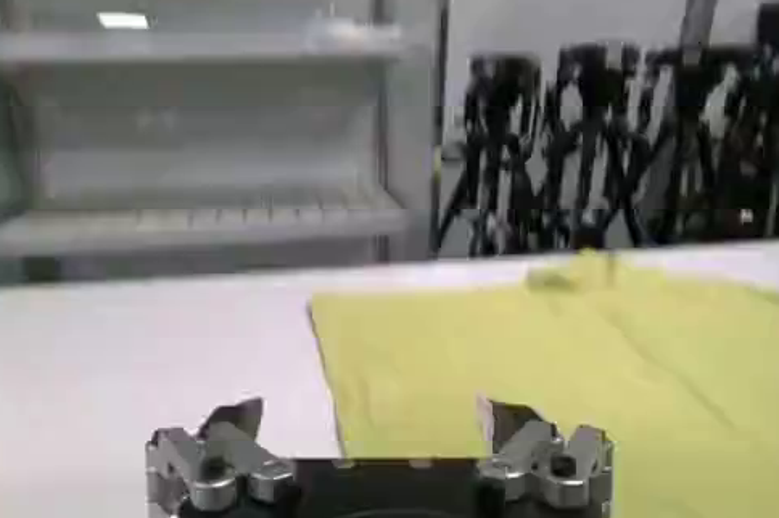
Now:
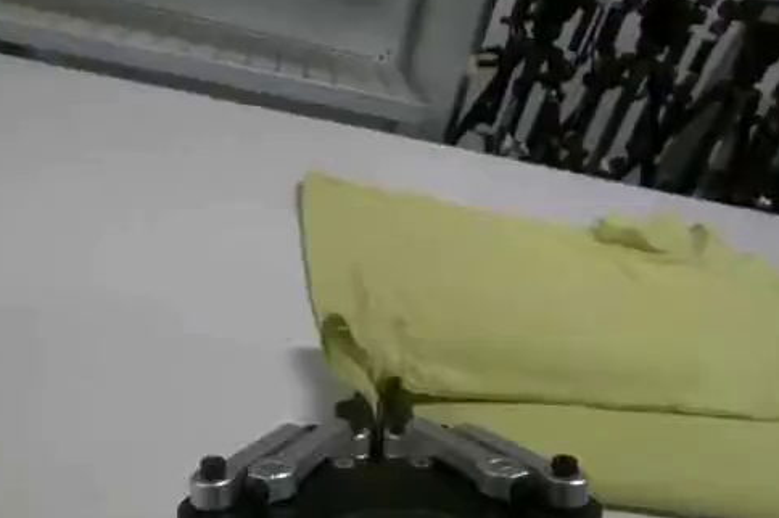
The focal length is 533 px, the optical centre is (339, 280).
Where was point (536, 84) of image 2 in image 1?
[502, 170]
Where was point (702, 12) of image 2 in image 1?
[631, 70]
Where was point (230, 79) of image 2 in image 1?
[233, 237]
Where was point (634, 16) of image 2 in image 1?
[571, 89]
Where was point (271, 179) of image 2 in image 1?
[285, 345]
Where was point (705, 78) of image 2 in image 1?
[657, 116]
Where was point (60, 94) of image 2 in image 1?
[102, 311]
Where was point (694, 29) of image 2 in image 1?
[630, 83]
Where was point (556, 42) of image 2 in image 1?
[508, 130]
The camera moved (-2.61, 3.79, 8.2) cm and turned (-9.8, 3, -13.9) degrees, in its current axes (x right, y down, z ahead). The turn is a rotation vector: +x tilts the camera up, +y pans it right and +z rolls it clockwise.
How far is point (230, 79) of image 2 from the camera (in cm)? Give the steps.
In image 1: (233, 237)
Lens distortion: small
Corrected for the turn = (233, 237) rotated by (9.8, -3, 13.9) degrees = (225, 114)
Parallax in y = 114 - 79 = 35 px
Pixels from centre = 114 - 280 = -166 px
Depth = (focal length * move down - pixels from centre * move ahead) / parallax = (533 * 3.79 - (-166) * 8.2) / 35 = (2020.07 - (-1361.2)) / 35 = 3381.27 / 35 = 96.6 cm
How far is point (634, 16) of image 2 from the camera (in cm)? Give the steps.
In image 1: (571, 89)
Lens distortion: small
Corrected for the turn = (571, 89) rotated by (9.8, -3, 13.9) degrees = (605, 49)
Parallax in y = 49 - 16 = 33 px
Pixels from centre = 49 - 280 = -231 px
Depth = (focal length * move down - pixels from centre * move ahead) / parallax = (533 * 3.79 - (-231) * 8.2) / 33 = (2020.07 - (-1894.2)) / 33 = 3914.27 / 33 = 118.6 cm
